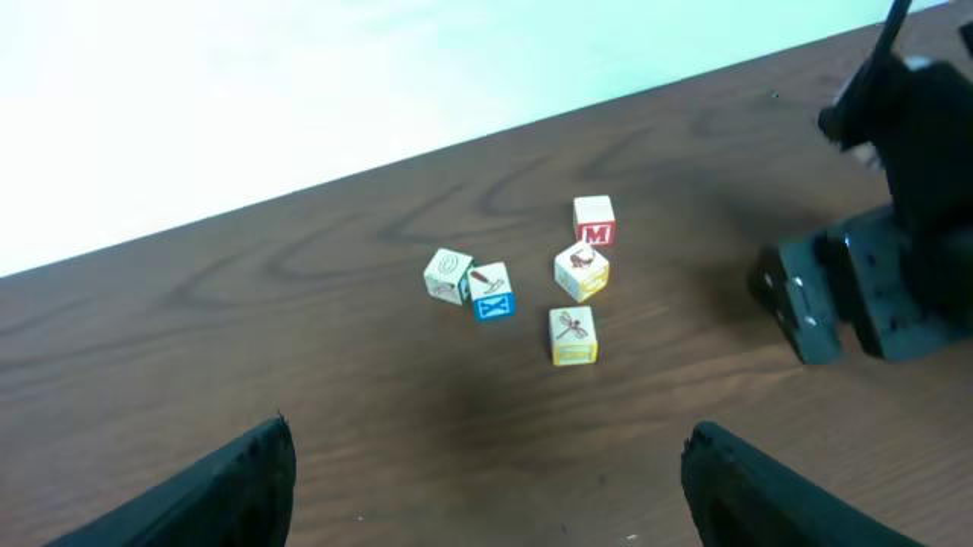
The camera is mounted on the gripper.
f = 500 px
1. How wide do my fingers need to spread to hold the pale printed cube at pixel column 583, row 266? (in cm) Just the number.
3.7
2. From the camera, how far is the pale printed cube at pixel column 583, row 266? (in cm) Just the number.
37.5
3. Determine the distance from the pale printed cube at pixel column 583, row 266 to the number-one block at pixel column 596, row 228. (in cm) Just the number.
4.6
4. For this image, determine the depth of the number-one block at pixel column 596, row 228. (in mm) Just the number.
404
